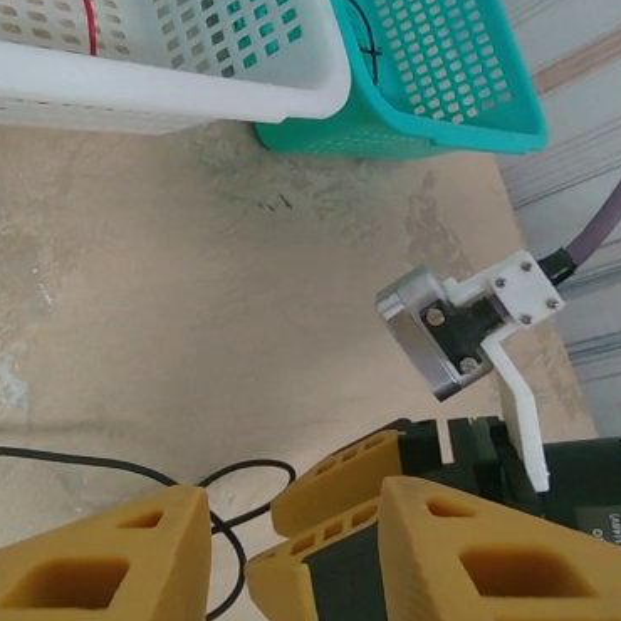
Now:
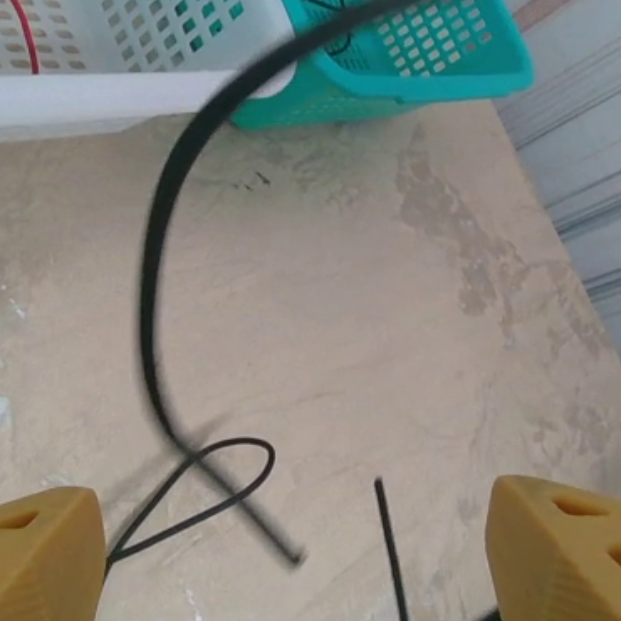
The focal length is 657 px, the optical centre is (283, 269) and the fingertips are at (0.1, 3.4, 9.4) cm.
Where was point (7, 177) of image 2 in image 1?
[49, 162]
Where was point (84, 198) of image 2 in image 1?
[119, 196]
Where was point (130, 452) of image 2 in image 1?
[138, 452]
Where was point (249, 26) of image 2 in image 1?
[306, 49]
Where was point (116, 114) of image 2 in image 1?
[184, 111]
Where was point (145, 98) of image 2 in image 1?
[212, 100]
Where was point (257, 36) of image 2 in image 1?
[314, 60]
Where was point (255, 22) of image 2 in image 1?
[313, 47]
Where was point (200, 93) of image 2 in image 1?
[264, 104]
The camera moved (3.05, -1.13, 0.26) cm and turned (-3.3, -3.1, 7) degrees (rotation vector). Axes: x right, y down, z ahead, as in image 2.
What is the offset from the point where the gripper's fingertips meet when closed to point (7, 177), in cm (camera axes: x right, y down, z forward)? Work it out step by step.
Same point in image 1: (49, 162)
Lens distortion: small
Corrected for the turn = (49, 162) rotated by (3.3, 3.1, -7) degrees = (73, 152)
Shift in x = 73 - 7 = 66 px
Pixels from centre = 73 - 283 = -210 px
Depth = (focal length × move right - pixels from centre × move ahead) / shift = (657 × 3.05 - (-210) × 0.26) / 66 = (2003.85 - (-54.6)) / 66 = 2058.45 / 66 = 31.2 cm
Right of the camera = (x - centre x) × depth / focal length = (7 - 283) × 31.2 / 657 = -13.1 cm
Down from the camera = (y - centre y) × depth / focal length = (177 - 269) × 31.2 / 657 = -4.4 cm
From the fingertips = (right, down, depth) - fingertips = (-13.1, -4.4, 31.2) - (0.1, 3.4, 9.4) = (-13.2, -7.8, 21.8) cm
Is that point where the fingertips would close? no
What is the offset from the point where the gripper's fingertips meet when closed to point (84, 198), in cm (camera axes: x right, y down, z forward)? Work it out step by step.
Same point in image 1: (119, 196)
Lens distortion: small
Corrected for the turn = (119, 196) rotated by (3.3, 3.1, -7) degrees = (145, 177)
Shift in x = 145 - 84 = 61 px
Pixels from centre = 145 - 283 = -138 px
Depth = (focal length × move right - pixels from centre × move ahead) / shift = (657 × 3.05 - (-138) × 0.26) / 61 = (2003.85 - (-35.88)) / 61 = 2039.73 / 61 = 33.4 cm
Right of the camera = (x - centre x) × depth / focal length = (84 - 283) × 33.4 / 657 = -10.1 cm
Down from the camera = (y - centre y) × depth / focal length = (198 - 269) × 33.4 / 657 = -3.6 cm
From the fingertips = (right, down, depth) - fingertips = (-10.1, -3.6, 33.4) - (0.1, 3.4, 9.4) = (-10.2, -7.0, 24.0) cm
Is that point where the fingertips would close? no
